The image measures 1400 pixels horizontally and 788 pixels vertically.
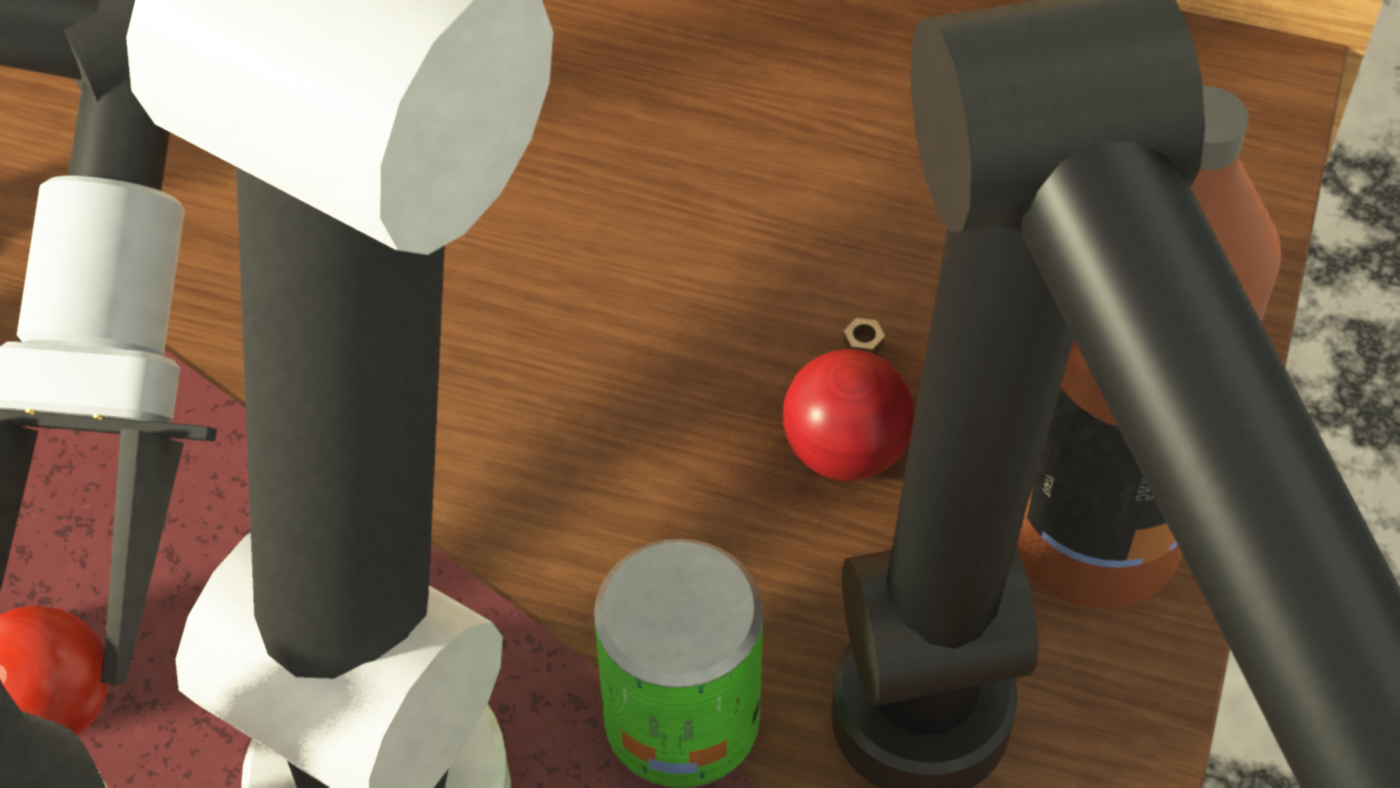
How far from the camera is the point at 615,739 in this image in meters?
1.00

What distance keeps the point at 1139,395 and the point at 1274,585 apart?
6.5 centimetres

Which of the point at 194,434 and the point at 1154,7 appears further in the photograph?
the point at 194,434

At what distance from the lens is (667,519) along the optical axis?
3.606 ft

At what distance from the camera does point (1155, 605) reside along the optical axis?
1.07m

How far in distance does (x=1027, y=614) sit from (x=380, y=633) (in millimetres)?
277

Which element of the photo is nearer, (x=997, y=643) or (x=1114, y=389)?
(x=1114, y=389)

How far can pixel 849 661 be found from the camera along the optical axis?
1012 mm

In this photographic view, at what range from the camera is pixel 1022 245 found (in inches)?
26.40

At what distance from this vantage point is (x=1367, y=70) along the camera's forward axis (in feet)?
7.58

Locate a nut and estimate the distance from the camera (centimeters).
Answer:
[865,330], 116.2 centimeters

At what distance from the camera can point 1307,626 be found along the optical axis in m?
0.60

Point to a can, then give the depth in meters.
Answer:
(680, 661), 0.926 meters

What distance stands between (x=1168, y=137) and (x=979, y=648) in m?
0.35

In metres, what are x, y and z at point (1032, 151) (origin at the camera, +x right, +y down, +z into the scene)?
(0.096, -0.070, 0.621)

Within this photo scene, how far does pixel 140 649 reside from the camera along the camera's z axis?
1056 mm

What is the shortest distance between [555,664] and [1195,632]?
0.32 metres

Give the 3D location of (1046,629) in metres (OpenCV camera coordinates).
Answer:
(0.171, 0.116, 1.061)

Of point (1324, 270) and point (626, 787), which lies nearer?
point (626, 787)
